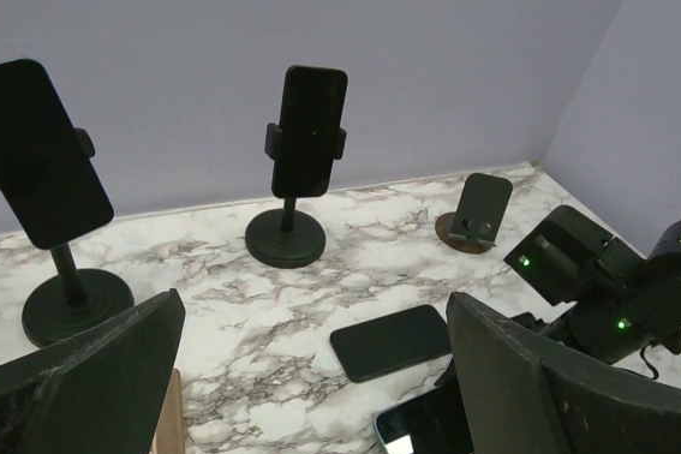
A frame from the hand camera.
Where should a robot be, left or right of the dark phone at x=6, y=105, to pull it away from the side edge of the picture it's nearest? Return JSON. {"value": "right"}
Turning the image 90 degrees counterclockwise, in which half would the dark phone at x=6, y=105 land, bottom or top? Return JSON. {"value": "bottom"}
